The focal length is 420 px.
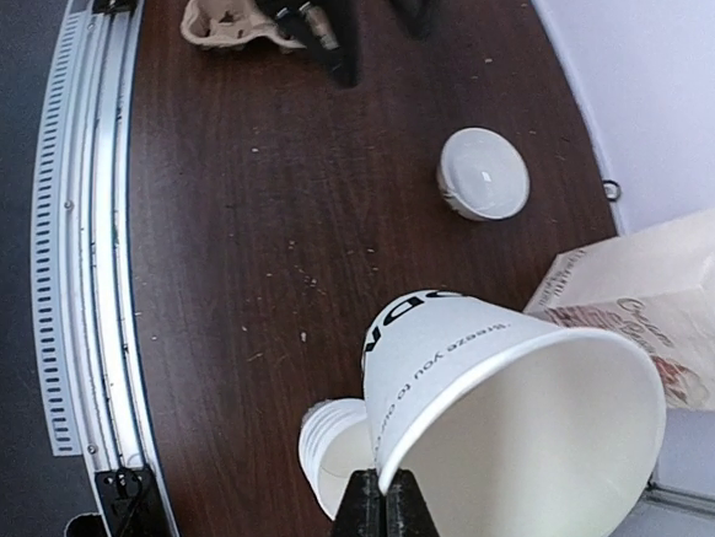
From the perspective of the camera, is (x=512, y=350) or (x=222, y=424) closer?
(x=512, y=350)

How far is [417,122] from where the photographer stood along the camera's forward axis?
1.734ft

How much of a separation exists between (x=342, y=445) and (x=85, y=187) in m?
0.406

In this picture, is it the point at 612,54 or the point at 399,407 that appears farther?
the point at 612,54

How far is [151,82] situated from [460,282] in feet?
1.532

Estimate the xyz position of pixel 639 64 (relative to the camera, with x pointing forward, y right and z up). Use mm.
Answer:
(509, 452, 331)

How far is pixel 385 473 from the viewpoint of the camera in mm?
80

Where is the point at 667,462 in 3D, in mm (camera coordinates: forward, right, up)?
(526, 532, -339)

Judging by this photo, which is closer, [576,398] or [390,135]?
[576,398]

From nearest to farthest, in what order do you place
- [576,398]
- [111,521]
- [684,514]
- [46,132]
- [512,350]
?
1. [512,350]
2. [576,398]
3. [111,521]
4. [46,132]
5. [684,514]

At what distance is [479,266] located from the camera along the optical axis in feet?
1.673

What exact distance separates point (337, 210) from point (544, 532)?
1.347ft

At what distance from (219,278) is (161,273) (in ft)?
0.216

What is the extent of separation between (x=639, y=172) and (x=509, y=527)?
0.653m

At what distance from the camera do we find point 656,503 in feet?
1.700

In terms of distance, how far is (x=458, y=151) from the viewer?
49.3 cm

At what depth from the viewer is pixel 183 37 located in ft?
1.557

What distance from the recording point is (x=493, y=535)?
0.377 feet

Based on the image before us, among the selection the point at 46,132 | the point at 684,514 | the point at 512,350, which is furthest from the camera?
the point at 684,514

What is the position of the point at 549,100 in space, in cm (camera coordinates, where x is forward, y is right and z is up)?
(60.2, 31.6, 28.0)

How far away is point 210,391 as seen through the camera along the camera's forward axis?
1.348 ft

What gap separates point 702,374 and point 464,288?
11.81 inches

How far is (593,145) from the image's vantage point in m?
0.610
